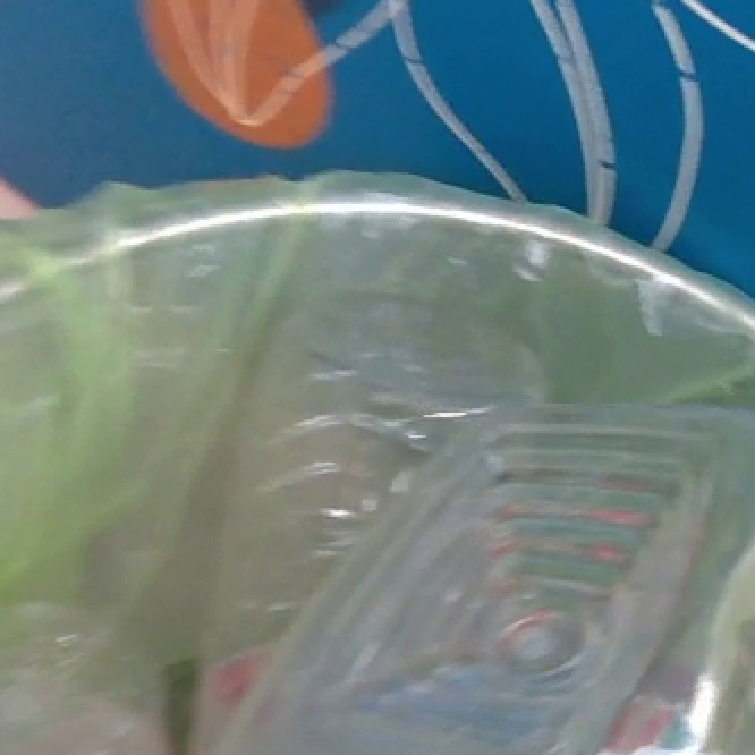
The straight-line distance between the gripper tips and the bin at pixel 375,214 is 109 mm.
